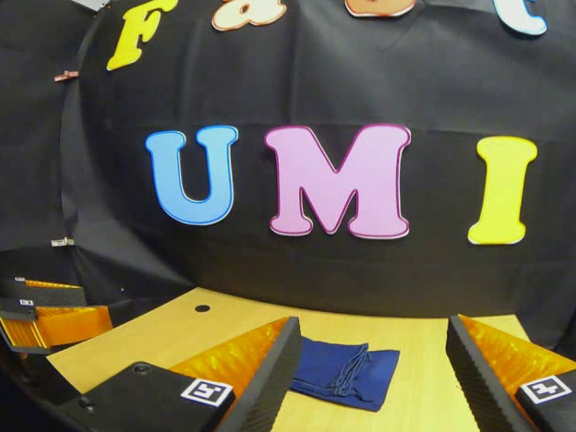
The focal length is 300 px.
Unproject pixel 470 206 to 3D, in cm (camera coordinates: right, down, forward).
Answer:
(43.0, -1.9, 60.4)

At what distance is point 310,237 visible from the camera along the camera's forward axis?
789 millimetres

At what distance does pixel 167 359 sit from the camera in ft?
2.154

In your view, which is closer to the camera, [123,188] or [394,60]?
[394,60]

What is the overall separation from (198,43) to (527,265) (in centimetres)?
124.0

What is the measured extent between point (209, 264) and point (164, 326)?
300mm

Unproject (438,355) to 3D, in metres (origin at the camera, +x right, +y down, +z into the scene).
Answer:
(0.336, 0.405, 0.583)

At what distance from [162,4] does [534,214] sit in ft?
4.978

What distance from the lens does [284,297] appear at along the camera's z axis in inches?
36.92

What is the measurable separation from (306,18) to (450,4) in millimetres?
407

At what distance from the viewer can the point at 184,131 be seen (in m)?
0.853

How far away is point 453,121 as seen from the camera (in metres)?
0.582

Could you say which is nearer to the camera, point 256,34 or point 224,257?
point 256,34

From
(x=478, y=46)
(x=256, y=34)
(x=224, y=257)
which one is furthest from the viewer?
(x=224, y=257)

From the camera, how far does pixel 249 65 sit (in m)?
0.738

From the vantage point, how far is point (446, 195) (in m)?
0.622

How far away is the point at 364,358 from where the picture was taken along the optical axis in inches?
23.94

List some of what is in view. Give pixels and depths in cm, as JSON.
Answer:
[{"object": "jeans", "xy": [343, 372], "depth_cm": 56.5}]
